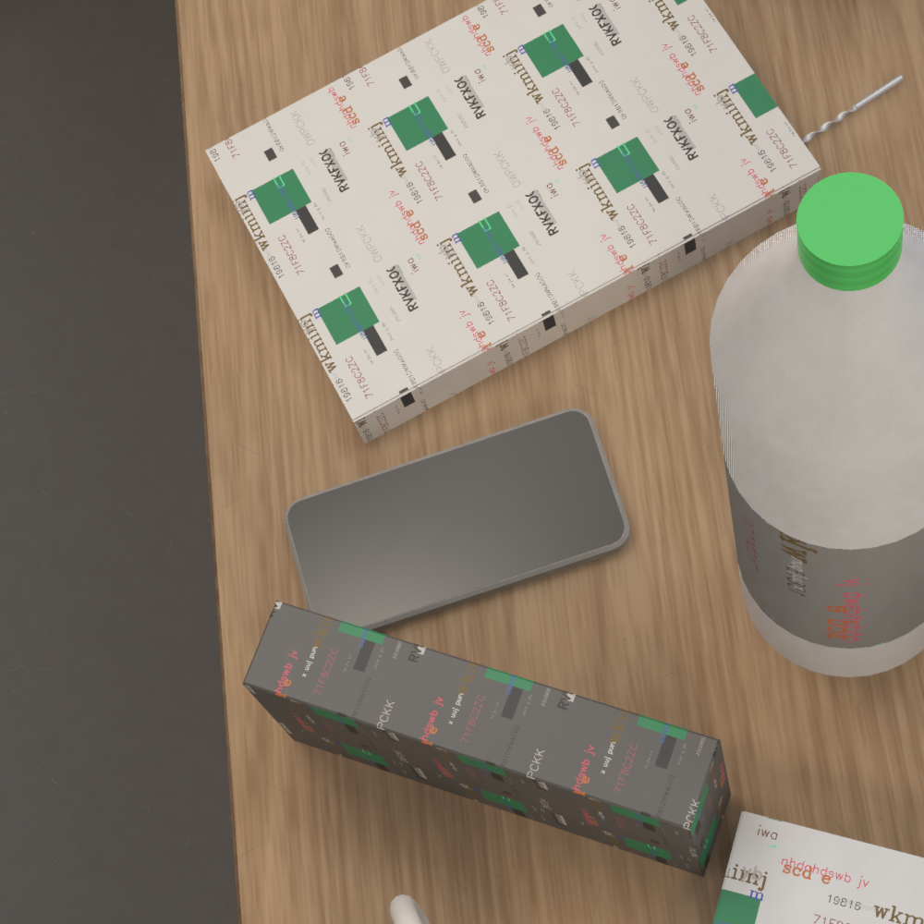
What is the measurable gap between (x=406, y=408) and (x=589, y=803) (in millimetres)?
220

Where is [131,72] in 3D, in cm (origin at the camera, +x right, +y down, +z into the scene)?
(-30.0, -35.3, 196.3)

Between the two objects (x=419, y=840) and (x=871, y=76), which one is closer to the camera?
(x=419, y=840)

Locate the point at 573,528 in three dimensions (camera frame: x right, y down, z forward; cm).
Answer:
(4.7, 2.8, 91.6)

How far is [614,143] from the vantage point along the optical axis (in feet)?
3.161

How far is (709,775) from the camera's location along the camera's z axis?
79.1 cm

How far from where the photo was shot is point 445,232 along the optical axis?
960 mm

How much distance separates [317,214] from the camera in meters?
0.974

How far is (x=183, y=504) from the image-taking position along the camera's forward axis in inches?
70.57

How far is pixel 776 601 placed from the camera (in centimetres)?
82.5

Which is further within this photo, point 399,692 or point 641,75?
point 641,75

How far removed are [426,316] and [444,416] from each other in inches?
1.77

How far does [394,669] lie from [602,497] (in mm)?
144

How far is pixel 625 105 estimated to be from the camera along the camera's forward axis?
3.182 feet

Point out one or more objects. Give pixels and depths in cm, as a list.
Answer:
- phone (458, 523): 92.6 cm

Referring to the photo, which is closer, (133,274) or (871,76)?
(871,76)

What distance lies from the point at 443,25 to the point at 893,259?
0.432 metres

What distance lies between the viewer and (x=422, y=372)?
0.936 m
